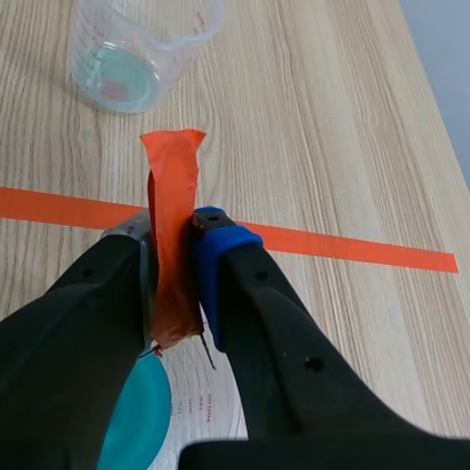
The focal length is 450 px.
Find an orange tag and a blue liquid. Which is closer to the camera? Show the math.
Orange tag: pixel (172, 325), depth ~ 12.1 cm
Blue liquid: pixel (120, 80), depth ~ 28.5 cm
Compare the depths: 12.1 < 28.5
Closer: orange tag
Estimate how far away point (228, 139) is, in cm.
36.1
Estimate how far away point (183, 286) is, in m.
0.12
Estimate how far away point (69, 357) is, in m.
0.07
